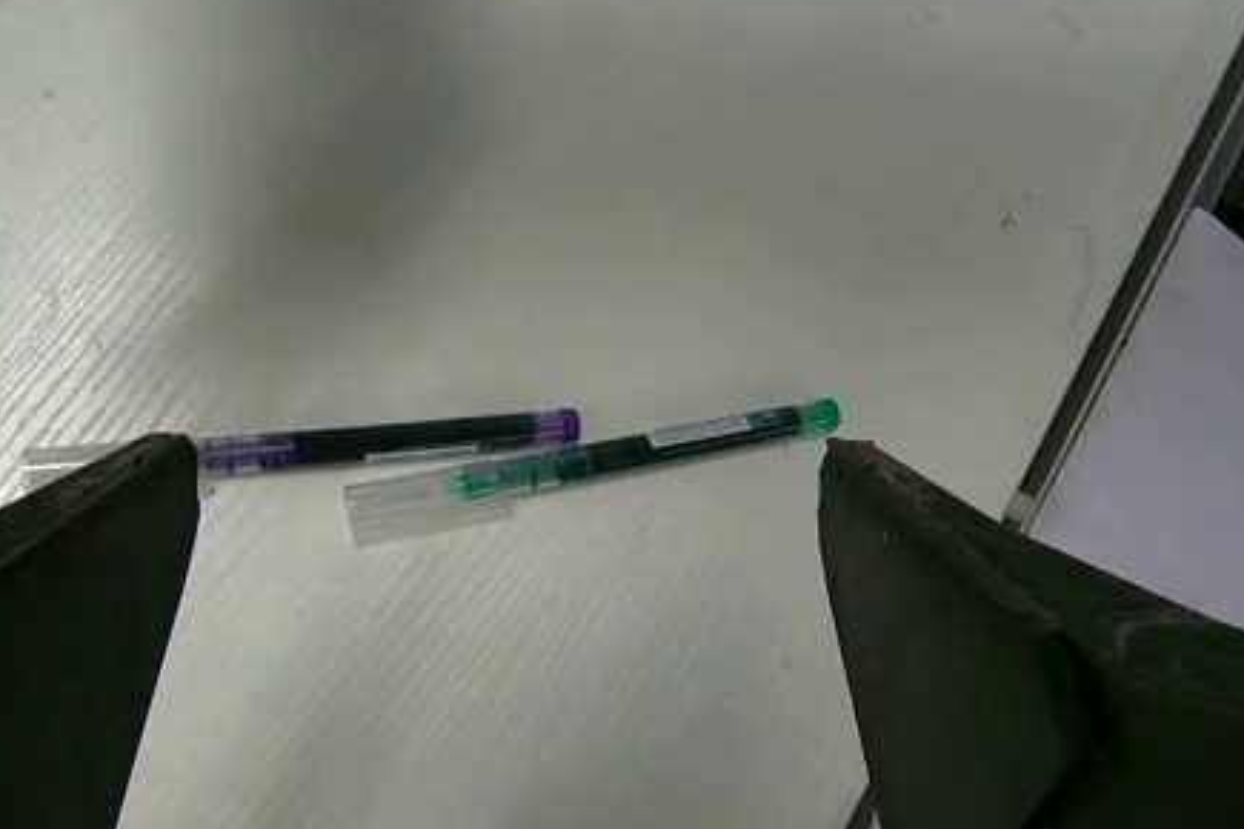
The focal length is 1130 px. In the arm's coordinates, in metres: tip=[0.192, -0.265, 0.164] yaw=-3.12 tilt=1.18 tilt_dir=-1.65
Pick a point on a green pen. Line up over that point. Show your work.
Green pen: pixel (421, 504)
Spot straight below the gripper: (387, 558)
Gap right in the picture ≈ 0.008 m
Gap up in the picture ≈ 0.014 m
Picture right, in the arm's axes = (cos(yaw), sin(yaw)) = (cos(-3.12), sin(-3.12)) = (-1.000, -0.022)
Picture up, in the arm's axes = (-sin(yaw), cos(yaw)) = (0.022, -1.000)
Move = gap right × picture right + gap up × picture up = 0.008 × (-1.000, -0.022) + 0.014 × (0.022, -1.000) = (-0.008, -0.014) m
Goal = tip + move = (0.192, -0.265) + (-0.008, -0.014) = (0.184, -0.279) m
Length of the move = √((-0.008)² + (-0.014)²) = 0.016 m
Lined up before moving (within 0.02 m)? 0.016 < 0.02, so yes
